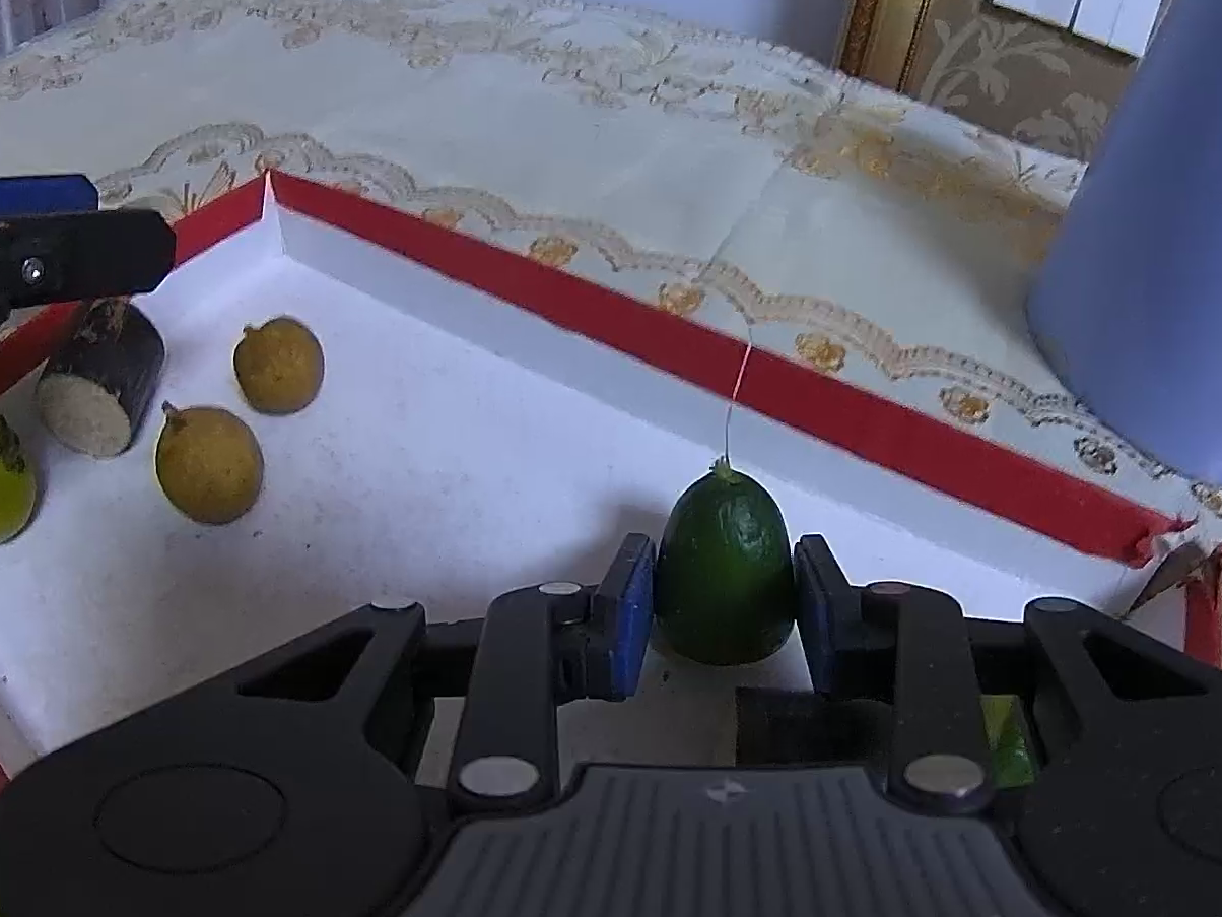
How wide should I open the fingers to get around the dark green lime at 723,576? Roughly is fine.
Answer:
About 1 in
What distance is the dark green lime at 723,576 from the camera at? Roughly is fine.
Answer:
About 5 in
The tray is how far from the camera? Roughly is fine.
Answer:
About 8 in
